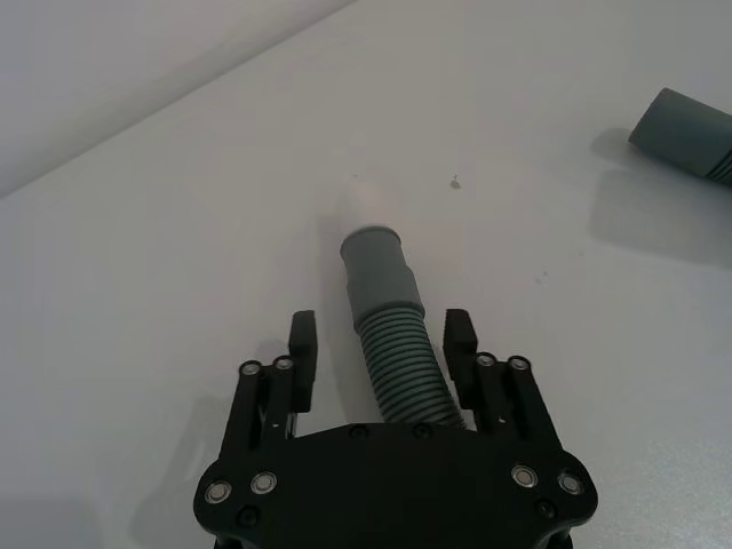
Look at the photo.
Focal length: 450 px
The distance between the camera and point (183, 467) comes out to 140 mm.
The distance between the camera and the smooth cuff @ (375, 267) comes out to 165 mm.
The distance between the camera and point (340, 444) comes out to 104 mm.
